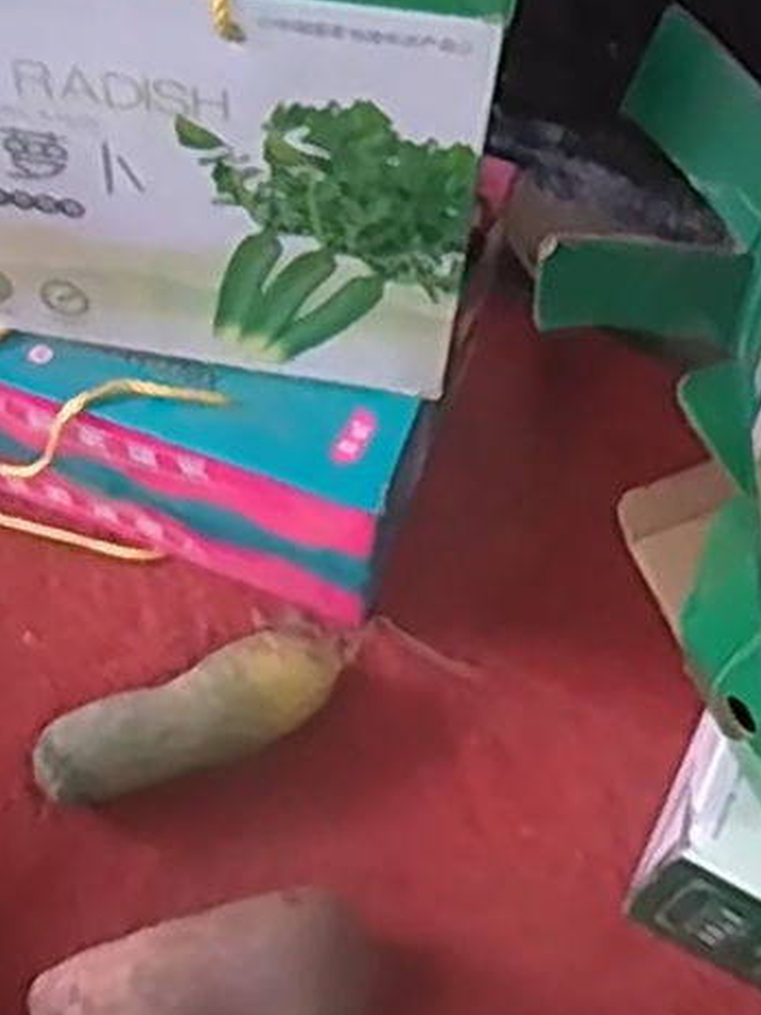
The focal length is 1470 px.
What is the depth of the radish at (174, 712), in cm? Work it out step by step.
Edge pixels: (36, 784), (353, 649)
Physical size ≈ 19.0 cm
Apparent size = √((353 - 36)² + (784 - 649)²) = 345 px
Distance from the camera = focal length · physical size / apparent size = 1470 · 19.0 / 345 = 81.0 cm
